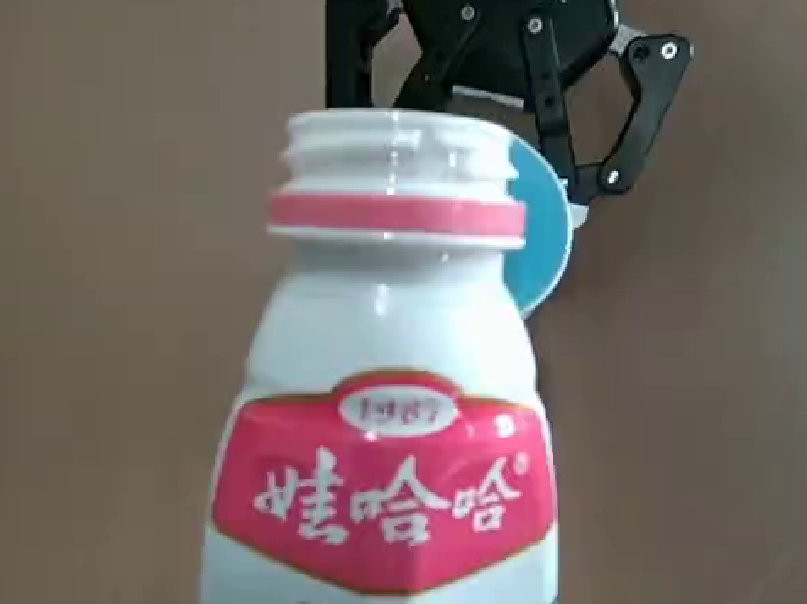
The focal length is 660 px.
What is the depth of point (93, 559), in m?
0.253
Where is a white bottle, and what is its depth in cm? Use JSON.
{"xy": [378, 594], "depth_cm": 8.4}
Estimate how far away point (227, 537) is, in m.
0.091
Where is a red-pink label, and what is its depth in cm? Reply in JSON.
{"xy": [393, 483], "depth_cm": 8.5}
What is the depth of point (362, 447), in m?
0.085
